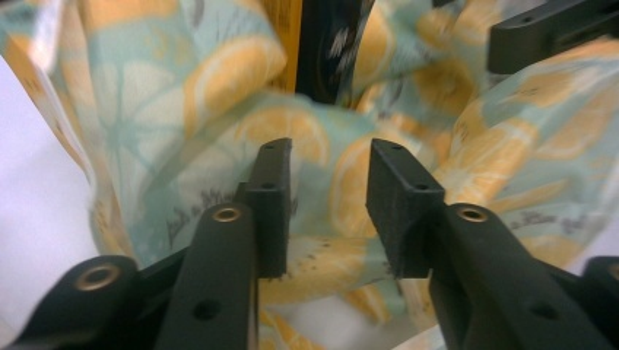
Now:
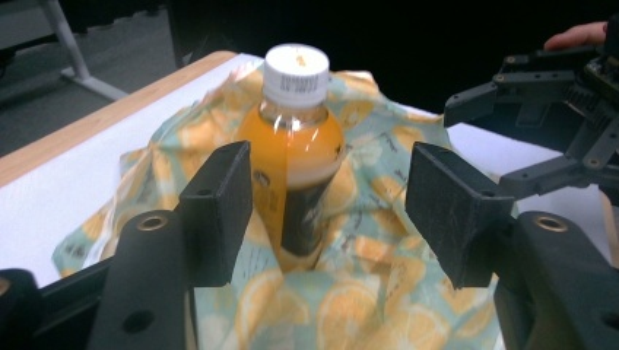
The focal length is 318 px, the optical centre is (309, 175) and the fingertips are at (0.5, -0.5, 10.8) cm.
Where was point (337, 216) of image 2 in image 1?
[370, 85]
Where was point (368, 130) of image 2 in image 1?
out of view
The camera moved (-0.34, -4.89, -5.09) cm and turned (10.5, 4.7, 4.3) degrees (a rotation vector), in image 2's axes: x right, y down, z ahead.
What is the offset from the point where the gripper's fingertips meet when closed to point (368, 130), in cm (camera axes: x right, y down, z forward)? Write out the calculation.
Same point in image 1: out of view, so can't triangulate
Depth: about 27.0 cm
Right of the camera = (x - centre x) * depth / focal length = (368 - 309) * 27.0 / 318 = 5.0 cm
Down from the camera = (y - centre y) * depth / focal length = (130 - 175) * 27.0 / 318 = -3.8 cm
From the fingertips = (right, down, depth) - fingertips = (5.0, -3.8, 27.0) - (0.5, -0.5, 10.8) = (4.5, -3.3, 16.2) cm
Between the fingers? no
